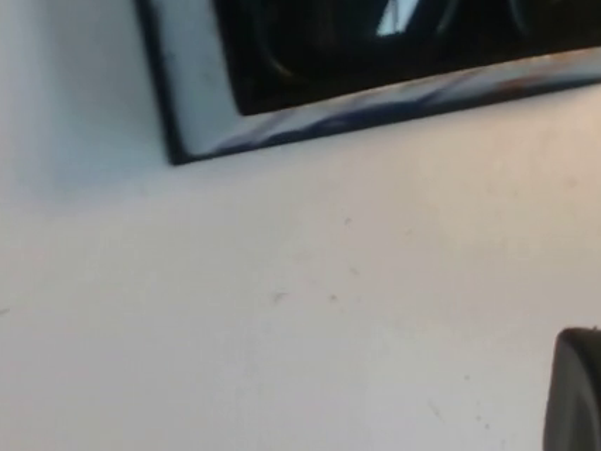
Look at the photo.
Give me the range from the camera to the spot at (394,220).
roughly 23.0 cm
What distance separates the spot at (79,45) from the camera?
roughly 21.3 cm
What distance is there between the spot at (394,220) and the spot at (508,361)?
roughly 5.1 cm
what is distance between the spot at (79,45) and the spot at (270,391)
roughly 9.8 cm
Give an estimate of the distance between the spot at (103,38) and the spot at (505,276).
roughly 12.6 cm
